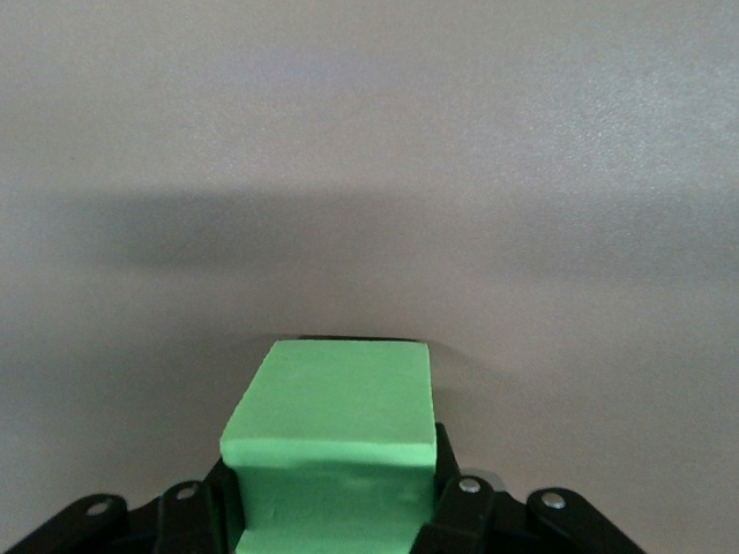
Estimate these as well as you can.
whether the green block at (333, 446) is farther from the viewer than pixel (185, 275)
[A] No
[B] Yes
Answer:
A
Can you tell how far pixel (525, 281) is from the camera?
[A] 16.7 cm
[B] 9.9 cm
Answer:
A
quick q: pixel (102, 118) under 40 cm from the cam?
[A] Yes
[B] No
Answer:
A
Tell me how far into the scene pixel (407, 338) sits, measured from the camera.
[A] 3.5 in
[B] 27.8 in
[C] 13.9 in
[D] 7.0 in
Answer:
D
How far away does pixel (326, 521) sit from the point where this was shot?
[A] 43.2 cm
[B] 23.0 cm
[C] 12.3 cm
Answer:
C
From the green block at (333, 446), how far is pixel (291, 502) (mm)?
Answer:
21 mm.
